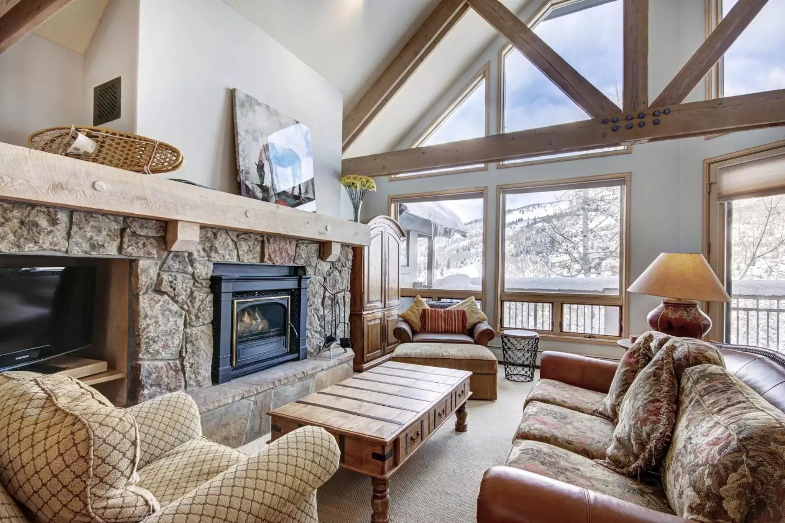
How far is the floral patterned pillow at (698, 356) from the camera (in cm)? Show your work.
Edge pixels: (673, 360), (724, 360)
Real size ≈ 21.2 cm
Size in the image = 724 − 673 = 51 px
Focal length ≈ 370 px
Depth = focal length × real size ÷ size in the image = 370 × 21.2 ÷ 51 = 153.8 cm
